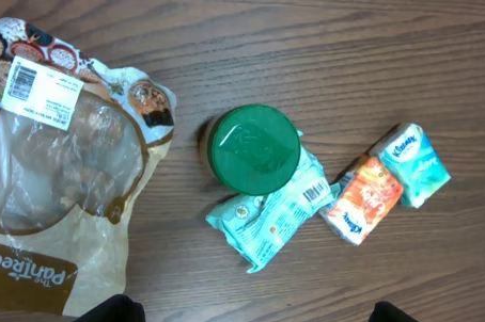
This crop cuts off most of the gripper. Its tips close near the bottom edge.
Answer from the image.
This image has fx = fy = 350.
The distance from the fingertips to the pale green package is 207 millimetres.
The distance from the fingertips to the green round lid is 164 millimetres.
